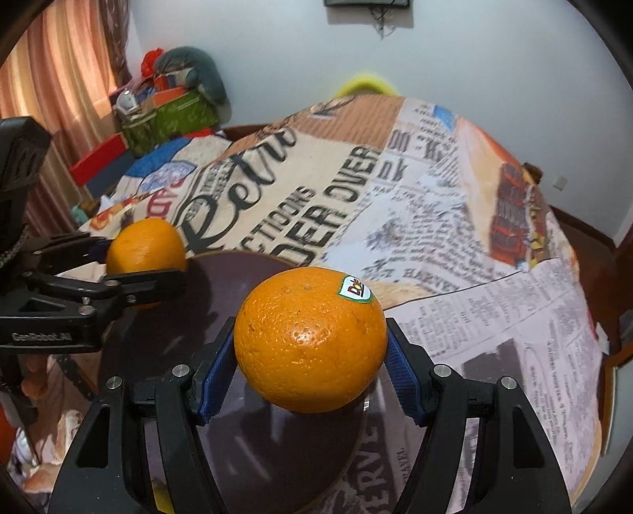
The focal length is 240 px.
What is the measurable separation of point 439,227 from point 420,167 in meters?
0.129

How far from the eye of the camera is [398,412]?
0.378ft

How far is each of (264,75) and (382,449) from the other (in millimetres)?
1566

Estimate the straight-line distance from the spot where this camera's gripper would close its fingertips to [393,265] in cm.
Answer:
9.6

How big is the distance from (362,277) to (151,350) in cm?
17.3

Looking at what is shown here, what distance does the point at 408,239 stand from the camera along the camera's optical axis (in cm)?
21.1

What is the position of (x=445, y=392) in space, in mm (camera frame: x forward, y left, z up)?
(59, -42, -40)

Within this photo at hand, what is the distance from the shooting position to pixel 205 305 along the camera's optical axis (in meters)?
0.168

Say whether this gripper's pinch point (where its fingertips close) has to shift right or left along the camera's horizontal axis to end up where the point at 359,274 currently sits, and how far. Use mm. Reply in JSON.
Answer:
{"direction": "right", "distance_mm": 38}

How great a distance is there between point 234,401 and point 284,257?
12.7cm

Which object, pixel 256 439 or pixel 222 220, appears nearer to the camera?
pixel 256 439

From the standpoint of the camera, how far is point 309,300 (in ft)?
0.280

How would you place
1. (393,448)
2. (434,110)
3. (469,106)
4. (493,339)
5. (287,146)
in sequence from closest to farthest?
(393,448)
(493,339)
(287,146)
(434,110)
(469,106)

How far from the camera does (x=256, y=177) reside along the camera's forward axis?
0.308 meters

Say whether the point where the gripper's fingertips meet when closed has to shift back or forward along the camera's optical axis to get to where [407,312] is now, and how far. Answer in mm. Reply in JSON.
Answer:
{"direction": "forward", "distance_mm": 22}

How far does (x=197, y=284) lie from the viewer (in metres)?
0.174

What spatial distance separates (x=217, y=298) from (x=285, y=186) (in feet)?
0.563

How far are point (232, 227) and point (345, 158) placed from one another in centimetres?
18.3

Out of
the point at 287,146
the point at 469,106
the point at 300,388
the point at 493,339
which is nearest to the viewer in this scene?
the point at 300,388

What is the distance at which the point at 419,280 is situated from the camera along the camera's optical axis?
0.553 ft

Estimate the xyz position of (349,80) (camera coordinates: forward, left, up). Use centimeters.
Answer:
(98.9, -20.3, 93.2)

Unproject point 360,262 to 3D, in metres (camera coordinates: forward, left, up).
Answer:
(0.201, -0.042, 0.000)

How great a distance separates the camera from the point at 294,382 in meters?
0.074

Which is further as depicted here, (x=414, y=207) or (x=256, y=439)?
(x=414, y=207)

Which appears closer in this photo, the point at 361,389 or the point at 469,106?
the point at 361,389

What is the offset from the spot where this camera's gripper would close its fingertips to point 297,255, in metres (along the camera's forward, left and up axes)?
(0.086, 0.012, 0.042)

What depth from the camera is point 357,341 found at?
7.9 centimetres
